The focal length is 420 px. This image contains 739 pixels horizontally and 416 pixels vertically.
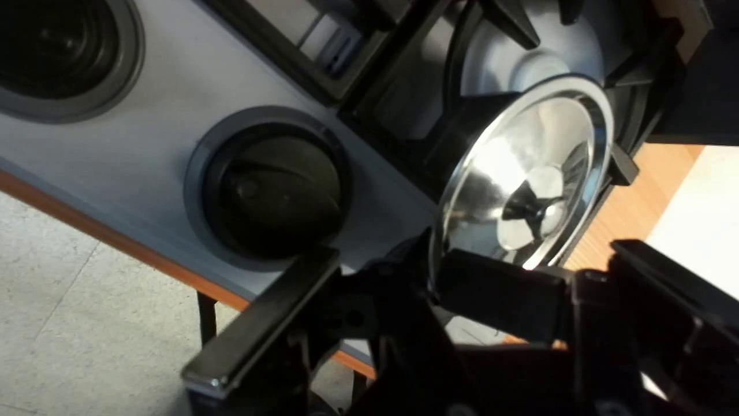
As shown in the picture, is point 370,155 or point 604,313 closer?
point 604,313

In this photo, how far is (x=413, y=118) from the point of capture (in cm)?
16.7

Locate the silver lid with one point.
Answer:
(519, 174)

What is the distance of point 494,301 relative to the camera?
0.13 m

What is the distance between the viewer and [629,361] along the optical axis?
0.263 feet

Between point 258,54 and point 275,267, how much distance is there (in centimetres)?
7.4

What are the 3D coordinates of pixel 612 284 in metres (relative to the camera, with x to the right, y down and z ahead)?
(0.067, 0.021, 0.117)

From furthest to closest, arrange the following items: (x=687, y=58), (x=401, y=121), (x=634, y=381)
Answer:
(x=687, y=58) > (x=401, y=121) > (x=634, y=381)

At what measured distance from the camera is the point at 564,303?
101 mm

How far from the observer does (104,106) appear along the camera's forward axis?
124 millimetres

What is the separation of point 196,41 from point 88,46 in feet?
0.10

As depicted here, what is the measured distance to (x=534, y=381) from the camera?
0.277 feet

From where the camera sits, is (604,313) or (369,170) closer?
(604,313)

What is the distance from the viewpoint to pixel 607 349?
8.3 centimetres

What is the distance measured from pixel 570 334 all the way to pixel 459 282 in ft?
0.15

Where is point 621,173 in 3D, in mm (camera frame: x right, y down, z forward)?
(115, -16, 194)

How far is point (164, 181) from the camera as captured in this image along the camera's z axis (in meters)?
0.14

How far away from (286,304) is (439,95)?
0.11 metres
